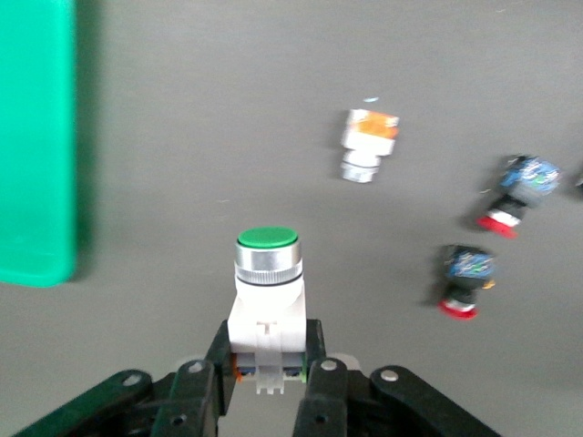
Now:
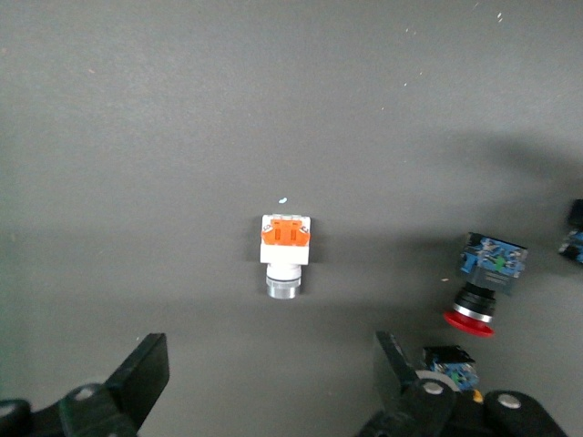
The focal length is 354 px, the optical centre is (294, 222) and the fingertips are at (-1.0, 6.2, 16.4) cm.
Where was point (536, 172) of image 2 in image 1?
out of view
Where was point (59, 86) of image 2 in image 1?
out of view
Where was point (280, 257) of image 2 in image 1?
[367, 145]
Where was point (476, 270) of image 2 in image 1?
[516, 185]
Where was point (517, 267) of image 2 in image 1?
[552, 185]
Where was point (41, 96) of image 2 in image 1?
out of view
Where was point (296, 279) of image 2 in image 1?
[374, 167]
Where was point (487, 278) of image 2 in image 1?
[523, 192]
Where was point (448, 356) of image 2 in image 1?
[475, 251]
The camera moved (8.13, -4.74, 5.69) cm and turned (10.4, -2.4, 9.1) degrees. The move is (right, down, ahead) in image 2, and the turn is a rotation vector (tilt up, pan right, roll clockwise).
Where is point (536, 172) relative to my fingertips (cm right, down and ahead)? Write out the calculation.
In image 1: out of view, so can't triangulate
Estimated depth ~ 28.4 cm
Right of the camera ~ 19.6 cm
Down from the camera ~ -4.0 cm
Offset = (right, down, depth) - fingertips = (19.6, -4.0, 28.4) - (-1.0, 6.2, 16.4) = (20.6, -10.2, 12.0) cm
Would the fingertips close on that exact spot? no
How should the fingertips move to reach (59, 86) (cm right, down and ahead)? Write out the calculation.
In image 1: out of view, so can't triangulate
Estimated depth ~ 27.0 cm
Right of the camera ~ -18.1 cm
Down from the camera ~ -10.5 cm
Offset = (right, down, depth) - fingertips = (-18.1, -10.5, 27.0) - (-1.0, 6.2, 16.4) = (-17.1, -16.7, 10.6) cm
Would the fingertips close on that exact spot? no
